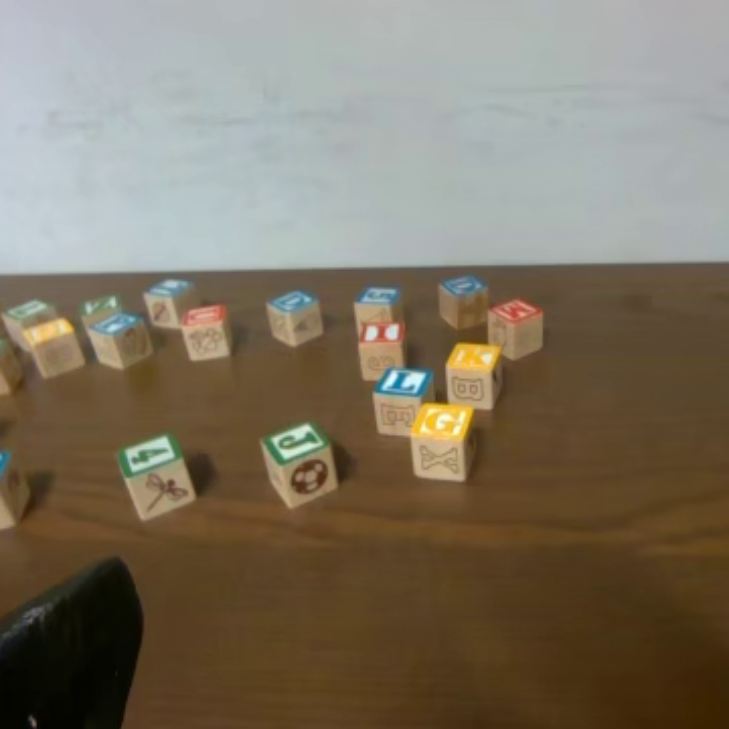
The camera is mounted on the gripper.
| width of the block at (298, 448) in scene | 3 cm |
